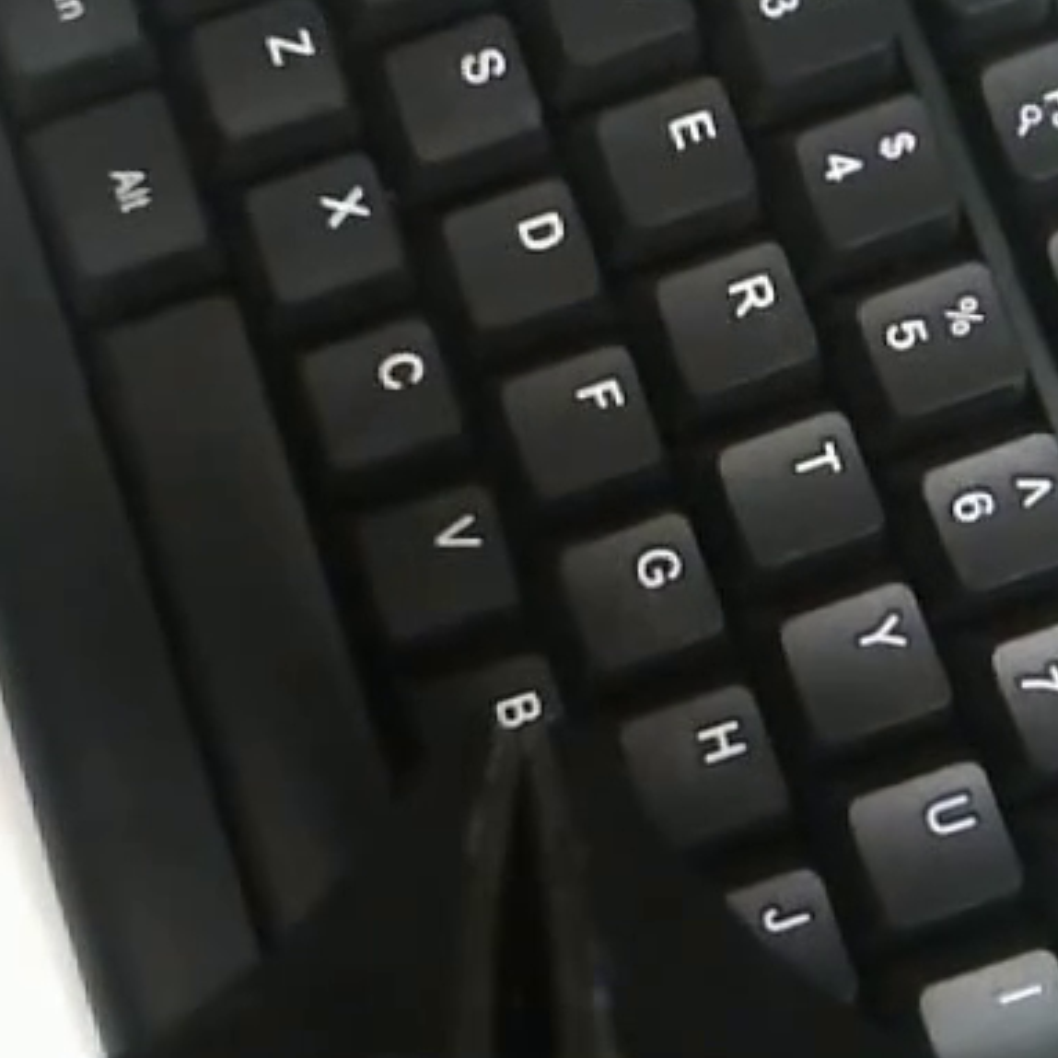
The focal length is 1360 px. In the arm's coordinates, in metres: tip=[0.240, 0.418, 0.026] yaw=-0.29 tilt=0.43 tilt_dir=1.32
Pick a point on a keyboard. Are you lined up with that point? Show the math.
Keyboard: at (736, 332)
Spot straight below the gripper: (519, 862)
Error right in the picture ~ 0.021 m
Error up in the picture ~ 0.054 m
Picture right, in the arm's axes = (cos(yaw), sin(yaw)) = (cos(-0.29), sin(-0.29)) = (0.958, -0.286)
Picture up, in the arm's axes = (-sin(yaw), cos(yaw)) = (0.286, 0.958)
Move = error right * picture right + error up * picture up = 0.021 * (0.958, -0.286) + 0.054 * (0.286, 0.958) = (0.036, 0.046) m
New position = tip + move = (0.240, 0.418) + (0.036, 0.046) = (0.276, 0.464) m
Distance to move = sqrt(0.036**2 + 0.046**2) = 0.058 m
Lined up (within 0.02 m)? 0.058 >= 0.02, so no
